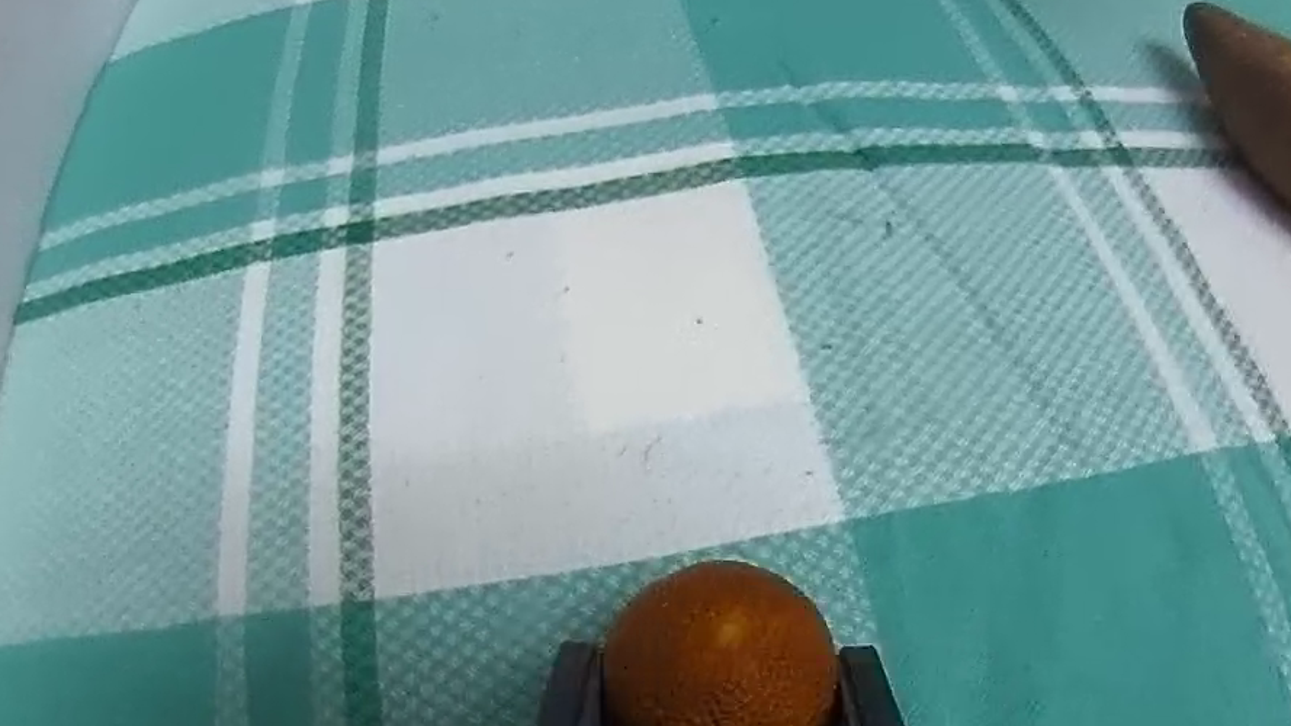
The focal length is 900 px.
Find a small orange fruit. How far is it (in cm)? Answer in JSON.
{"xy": [719, 664], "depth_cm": 10.5}
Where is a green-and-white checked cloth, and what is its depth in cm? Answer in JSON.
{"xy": [517, 238], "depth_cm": 16.9}
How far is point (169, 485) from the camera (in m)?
0.140
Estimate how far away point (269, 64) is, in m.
0.199
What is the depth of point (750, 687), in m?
0.104
